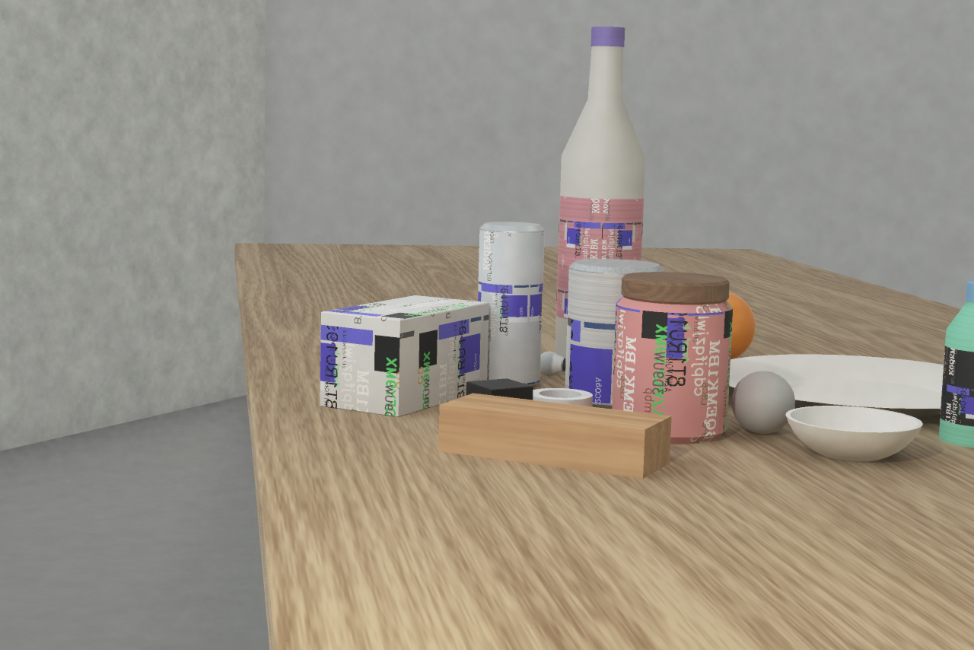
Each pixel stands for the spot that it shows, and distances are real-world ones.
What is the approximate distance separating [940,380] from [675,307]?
1.180 feet

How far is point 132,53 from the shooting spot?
4.406 meters

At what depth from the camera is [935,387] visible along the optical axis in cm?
131.2

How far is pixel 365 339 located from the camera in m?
1.160

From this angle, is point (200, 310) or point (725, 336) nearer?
point (725, 336)

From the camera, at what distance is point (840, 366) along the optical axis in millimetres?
1373

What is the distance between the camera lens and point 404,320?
1149mm

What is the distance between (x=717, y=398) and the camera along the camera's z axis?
109.1 cm

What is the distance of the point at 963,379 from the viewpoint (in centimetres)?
110.2

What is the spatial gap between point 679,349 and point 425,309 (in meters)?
0.225

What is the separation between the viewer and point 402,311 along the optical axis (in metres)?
1.189

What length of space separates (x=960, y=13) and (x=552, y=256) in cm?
188.6

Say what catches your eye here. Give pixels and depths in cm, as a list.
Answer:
- bowl (853, 441): 102.6 cm
- block (555, 434): 100.7 cm

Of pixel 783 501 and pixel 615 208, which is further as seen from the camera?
pixel 615 208

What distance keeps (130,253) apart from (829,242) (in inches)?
76.76

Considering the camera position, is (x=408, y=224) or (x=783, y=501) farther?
(x=408, y=224)

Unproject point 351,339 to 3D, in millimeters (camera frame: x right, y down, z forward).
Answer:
(-101, 10, 1167)

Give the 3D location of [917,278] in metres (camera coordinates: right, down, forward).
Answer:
(1.086, -0.116, 3.954)
